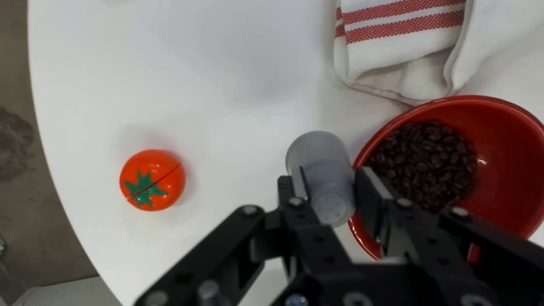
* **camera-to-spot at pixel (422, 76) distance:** 25 cm
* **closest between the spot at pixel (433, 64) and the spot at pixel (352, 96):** The spot at pixel (433, 64)
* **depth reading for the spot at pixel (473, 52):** 21 cm
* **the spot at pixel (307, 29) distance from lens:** 27 cm
